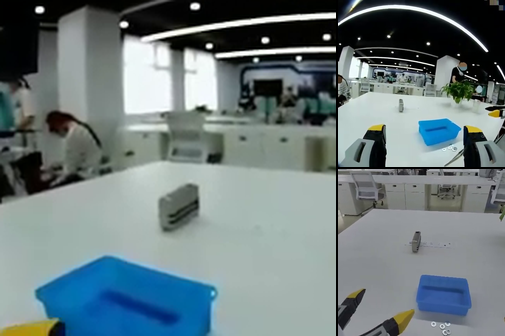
Q: Distance from camera to the spot at (291,143) minus distance to the spot at (45,335): what is it?
a: 2.48 meters
b: 1.32 meters
c: 4.67 meters
A: a
Q: Is the container at (127,316) nearer the camera than the spot at (208,65), or is it the reverse?
a: the spot at (208,65)
b: the container at (127,316)
A: b
Q: Determine the distance from the container at (127,316) to the spot at (45,335).
a: 0.25 meters
b: 0.07 meters
c: 0.13 meters
A: a
Q: When you look at this picture and think about how far things are from the camera, which would you say is nearer, the spot at (262,65) or the spot at (124,310)?
a: the spot at (262,65)
b: the spot at (124,310)
A: b
Q: does the spot at (293,47) sit further than 12 meters away from the lens
a: No
b: Yes
A: a
Q: Find the real distance, not the image one, between the spot at (310,101) and the spot at (293,47).
a: 1.85 meters
b: 0.51 meters
c: 0.97 meters
A: c
